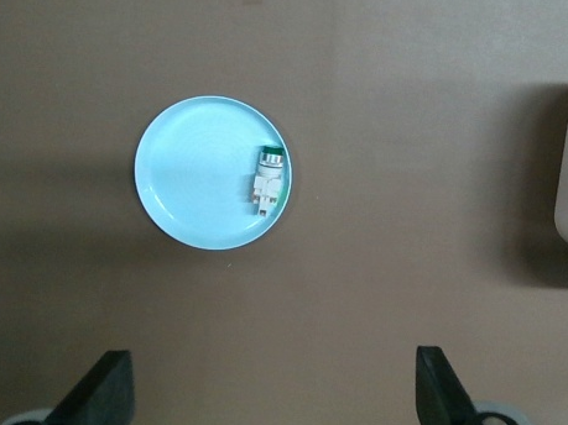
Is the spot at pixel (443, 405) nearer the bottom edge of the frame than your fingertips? yes
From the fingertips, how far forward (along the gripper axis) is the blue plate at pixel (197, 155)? roughly 416 millimeters
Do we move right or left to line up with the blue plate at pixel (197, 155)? left
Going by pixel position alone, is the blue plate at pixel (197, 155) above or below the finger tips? above
